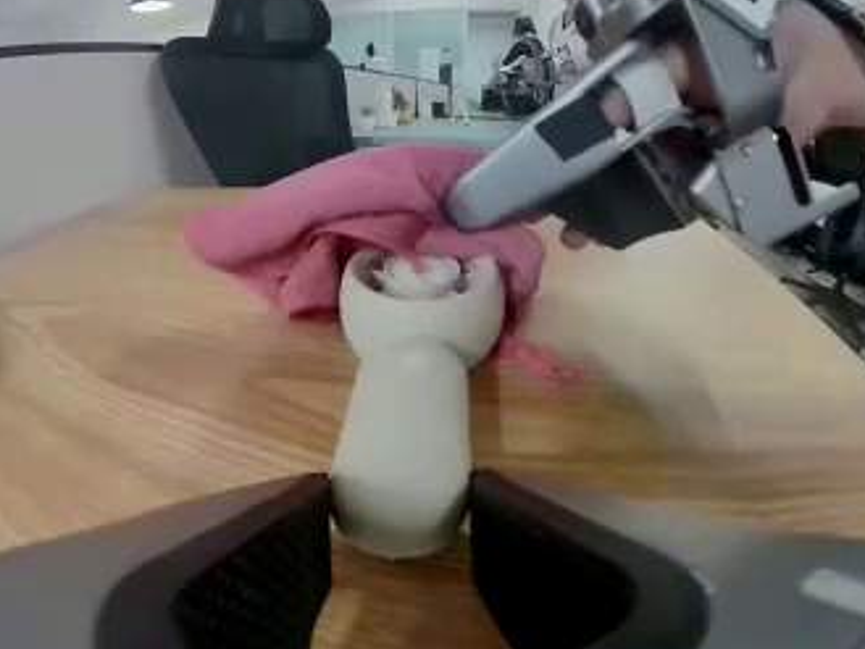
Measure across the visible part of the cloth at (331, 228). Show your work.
Physical size: about 17.3 cm
Edges: (191, 218), (540, 244)
Size in pixels = sqrt((540 - 191)^2 + (244 - 218)^2) = 350 px
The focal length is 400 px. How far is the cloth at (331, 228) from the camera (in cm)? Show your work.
Depth = focal length * physical size / size in pixels = 400 * 17.3 / 350 = 19.8 cm
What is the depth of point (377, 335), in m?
0.14
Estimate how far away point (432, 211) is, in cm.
17.8
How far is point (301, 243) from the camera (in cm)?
19.0
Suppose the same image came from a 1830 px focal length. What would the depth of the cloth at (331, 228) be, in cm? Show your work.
Depth = focal length * physical size / size in pixels = 1830 * 17.3 / 350 = 90.5 cm
